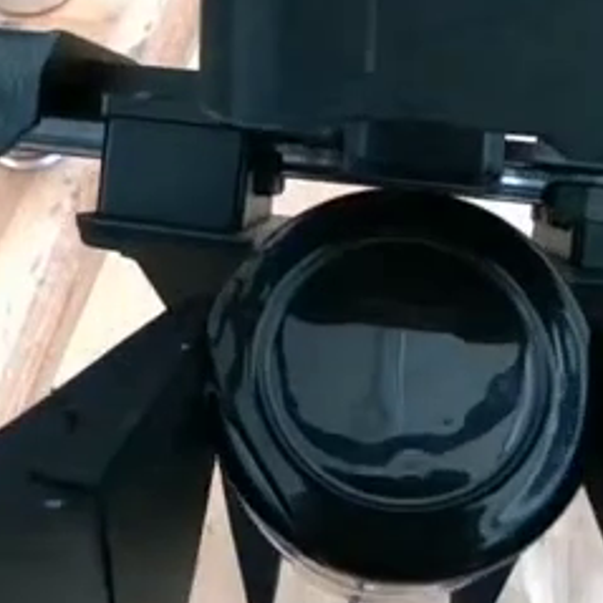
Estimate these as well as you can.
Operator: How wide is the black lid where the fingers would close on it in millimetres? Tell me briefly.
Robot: The span of the black lid from edge to edge is 40mm.
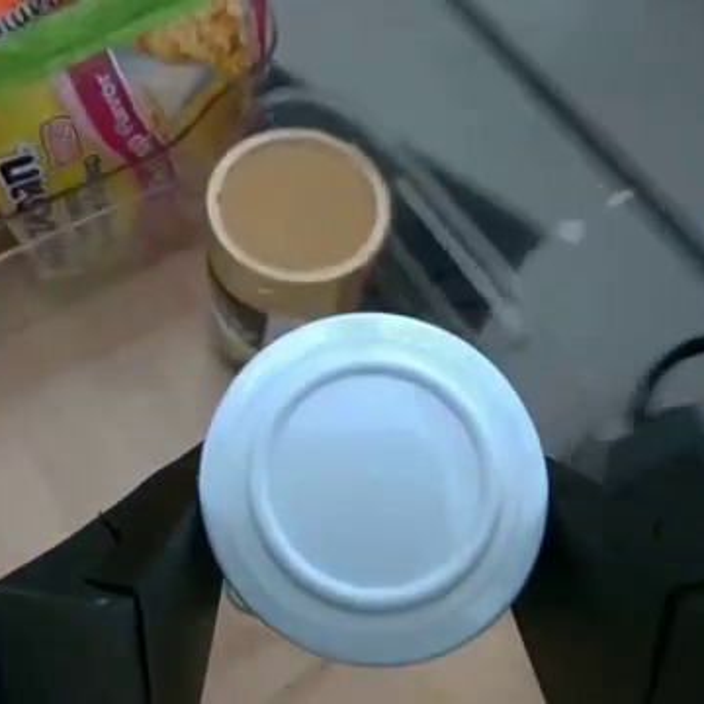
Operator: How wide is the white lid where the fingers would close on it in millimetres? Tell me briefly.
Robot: The span of the white lid from edge to edge is 46mm.
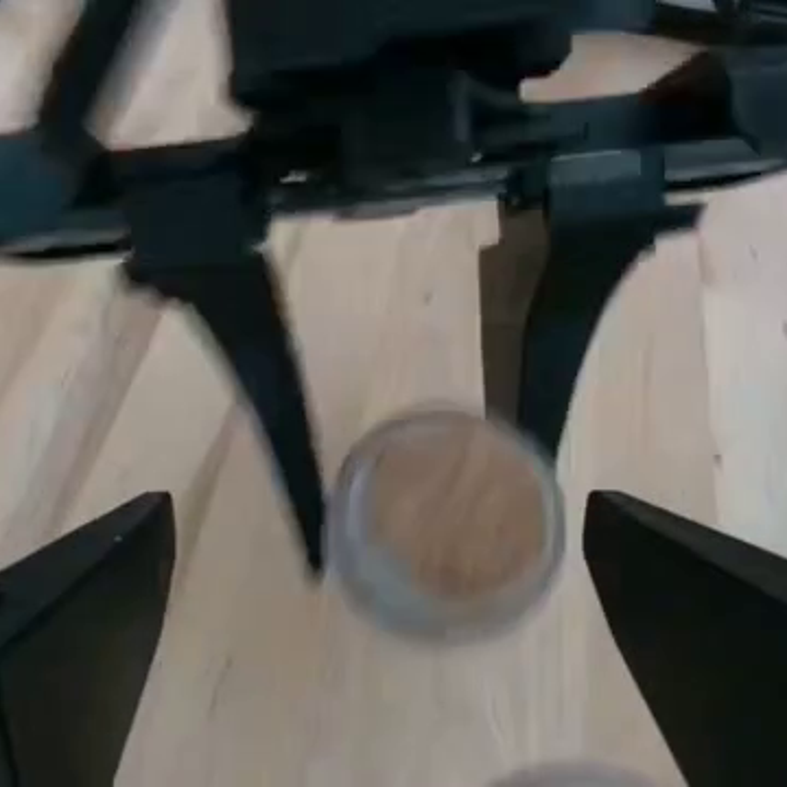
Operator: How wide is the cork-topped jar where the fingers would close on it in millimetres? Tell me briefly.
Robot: The span of the cork-topped jar from edge to edge is 39mm.
